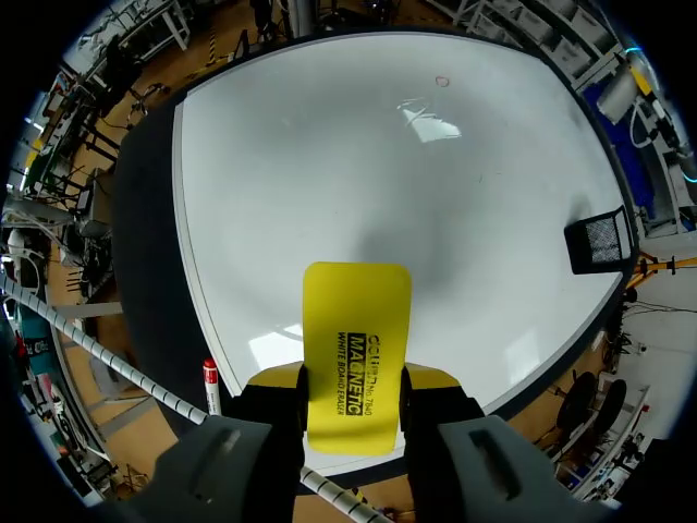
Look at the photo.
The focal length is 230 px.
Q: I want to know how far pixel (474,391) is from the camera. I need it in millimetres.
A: 208 millimeters
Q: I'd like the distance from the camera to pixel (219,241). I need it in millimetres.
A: 206 millimeters
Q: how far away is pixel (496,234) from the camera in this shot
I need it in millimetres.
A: 218 millimeters
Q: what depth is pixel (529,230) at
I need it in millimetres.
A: 220 millimeters
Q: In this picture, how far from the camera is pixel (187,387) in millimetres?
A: 195 millimeters
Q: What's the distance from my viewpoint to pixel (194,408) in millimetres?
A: 193 millimeters
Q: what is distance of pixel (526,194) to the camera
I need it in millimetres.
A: 223 millimeters
